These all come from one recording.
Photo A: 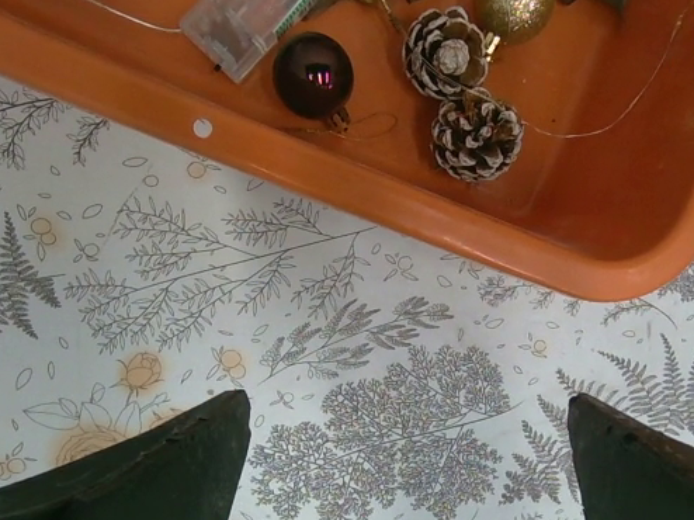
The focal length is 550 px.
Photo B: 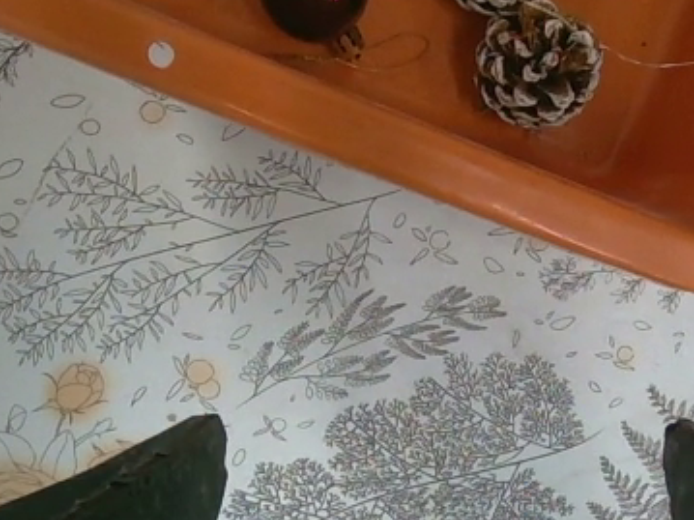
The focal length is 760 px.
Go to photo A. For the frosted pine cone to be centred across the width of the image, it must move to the left.
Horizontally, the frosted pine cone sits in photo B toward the right.
